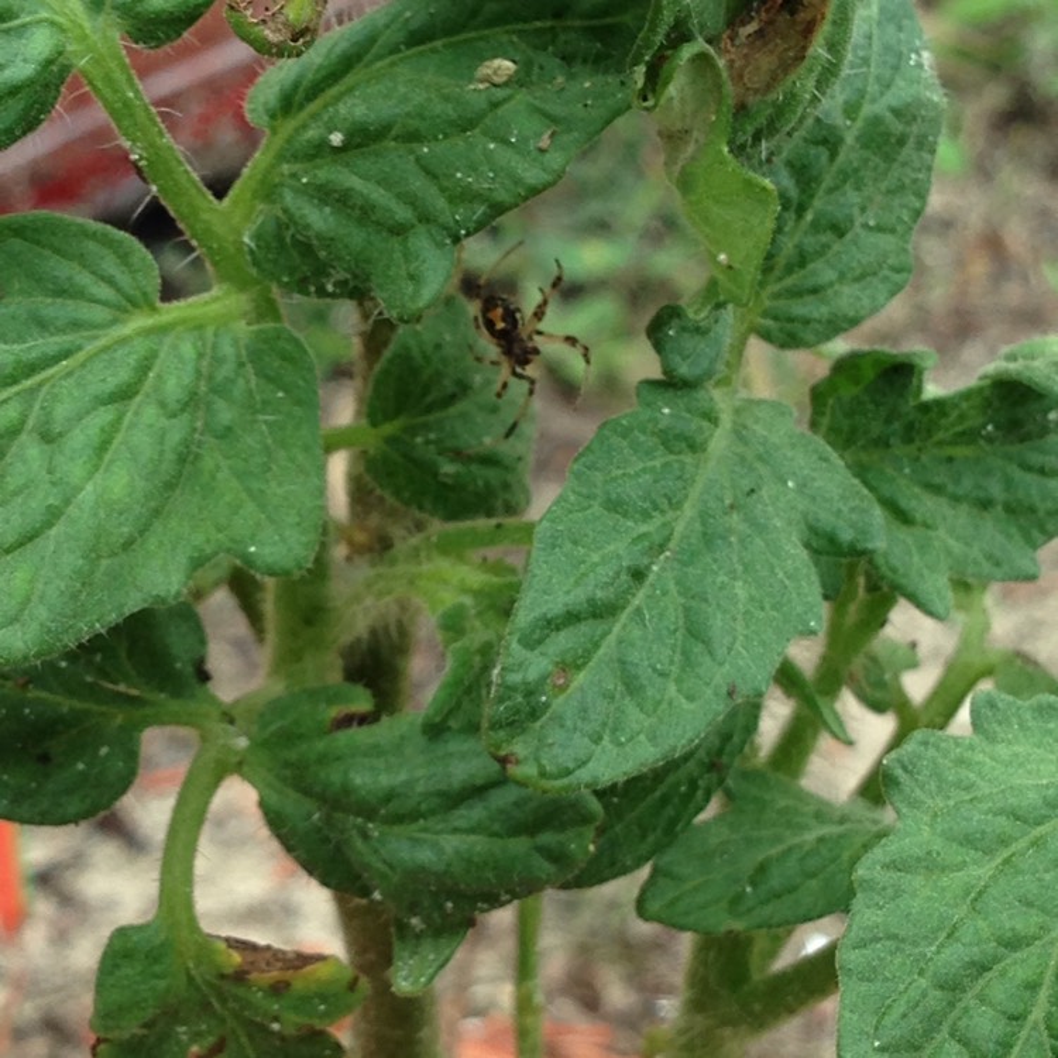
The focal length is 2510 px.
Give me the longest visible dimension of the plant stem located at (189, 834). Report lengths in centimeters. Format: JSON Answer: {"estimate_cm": 1.9}
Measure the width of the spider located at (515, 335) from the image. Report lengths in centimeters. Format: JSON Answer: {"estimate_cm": 1.0}
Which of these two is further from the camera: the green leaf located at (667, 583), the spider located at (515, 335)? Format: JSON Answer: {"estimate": "spider"}
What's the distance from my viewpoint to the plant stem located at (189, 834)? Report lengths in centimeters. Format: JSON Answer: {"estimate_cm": 21.5}
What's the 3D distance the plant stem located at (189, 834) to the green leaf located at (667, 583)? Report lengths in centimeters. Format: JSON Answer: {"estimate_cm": 5.2}
